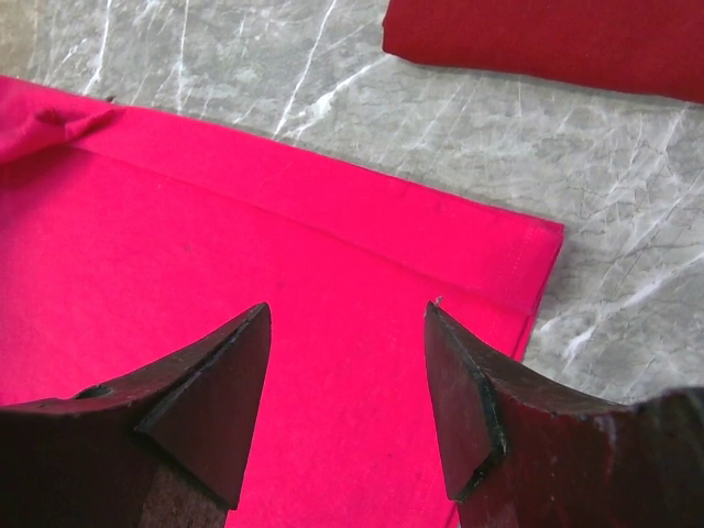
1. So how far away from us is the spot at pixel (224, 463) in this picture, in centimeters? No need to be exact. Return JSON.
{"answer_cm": 10}
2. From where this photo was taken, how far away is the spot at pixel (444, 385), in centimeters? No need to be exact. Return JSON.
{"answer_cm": 11}
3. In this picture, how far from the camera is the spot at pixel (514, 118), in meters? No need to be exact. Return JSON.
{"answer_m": 0.24}
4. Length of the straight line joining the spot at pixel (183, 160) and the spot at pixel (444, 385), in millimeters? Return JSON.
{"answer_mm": 310}
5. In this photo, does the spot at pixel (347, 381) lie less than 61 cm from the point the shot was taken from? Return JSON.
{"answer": true}
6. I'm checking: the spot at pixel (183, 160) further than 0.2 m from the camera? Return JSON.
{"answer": true}
